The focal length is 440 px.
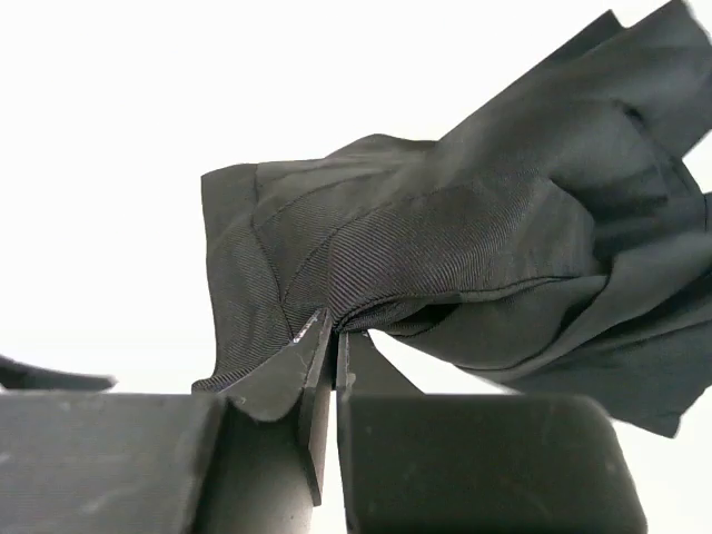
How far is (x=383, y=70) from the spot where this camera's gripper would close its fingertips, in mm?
336

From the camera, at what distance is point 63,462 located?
32 mm

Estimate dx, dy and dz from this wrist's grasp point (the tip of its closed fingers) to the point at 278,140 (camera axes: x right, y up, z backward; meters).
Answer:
(-0.072, 0.150, -0.287)

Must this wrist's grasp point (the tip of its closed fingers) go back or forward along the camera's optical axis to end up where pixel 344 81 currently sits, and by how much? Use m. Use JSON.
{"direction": "forward", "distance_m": 0.270}

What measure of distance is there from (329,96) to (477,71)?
0.14 metres

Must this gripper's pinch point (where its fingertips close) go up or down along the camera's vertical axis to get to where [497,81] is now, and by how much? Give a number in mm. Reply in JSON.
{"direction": "up", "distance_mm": 188}

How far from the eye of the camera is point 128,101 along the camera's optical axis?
0.48 metres

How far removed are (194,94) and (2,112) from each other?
0.25m

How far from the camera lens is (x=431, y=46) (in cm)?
39.9

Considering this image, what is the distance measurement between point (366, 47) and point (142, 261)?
0.33 metres

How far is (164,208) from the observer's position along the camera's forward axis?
47.2 cm

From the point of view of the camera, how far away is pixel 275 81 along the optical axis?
436 millimetres

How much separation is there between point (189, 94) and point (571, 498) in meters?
0.51

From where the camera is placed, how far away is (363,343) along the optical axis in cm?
11.3

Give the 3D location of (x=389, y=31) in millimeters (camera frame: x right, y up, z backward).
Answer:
(32, 228, -408)

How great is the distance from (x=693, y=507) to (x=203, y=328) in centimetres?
48.3

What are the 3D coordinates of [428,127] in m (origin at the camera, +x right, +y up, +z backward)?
(0.067, 0.135, -0.402)

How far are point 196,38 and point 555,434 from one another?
529 millimetres

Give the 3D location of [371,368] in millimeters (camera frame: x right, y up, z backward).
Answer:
(3, -21, -95)

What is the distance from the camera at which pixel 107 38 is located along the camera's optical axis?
478 millimetres

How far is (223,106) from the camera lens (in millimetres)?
450

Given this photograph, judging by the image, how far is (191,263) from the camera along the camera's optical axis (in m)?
0.47
